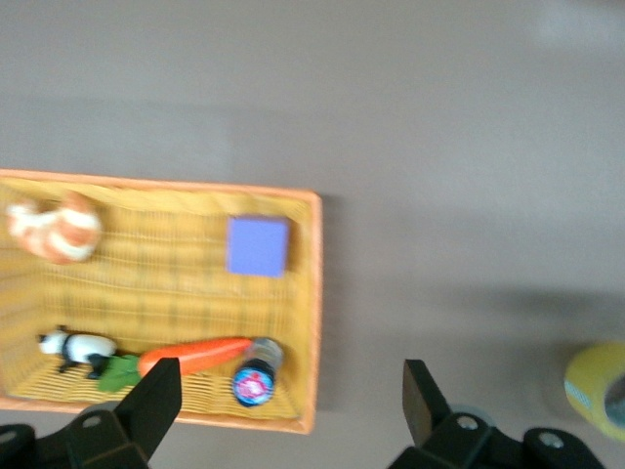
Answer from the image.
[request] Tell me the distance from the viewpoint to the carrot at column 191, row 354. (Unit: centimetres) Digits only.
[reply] 47.2
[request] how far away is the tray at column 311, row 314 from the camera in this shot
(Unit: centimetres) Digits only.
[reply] 42.6
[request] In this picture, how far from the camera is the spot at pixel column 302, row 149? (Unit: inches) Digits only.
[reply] 18.3
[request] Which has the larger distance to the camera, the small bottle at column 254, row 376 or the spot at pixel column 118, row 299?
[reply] spot at pixel column 118, row 299
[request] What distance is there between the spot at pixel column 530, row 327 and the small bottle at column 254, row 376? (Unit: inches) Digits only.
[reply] 14.1
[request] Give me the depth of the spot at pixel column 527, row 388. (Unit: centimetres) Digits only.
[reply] 50.1
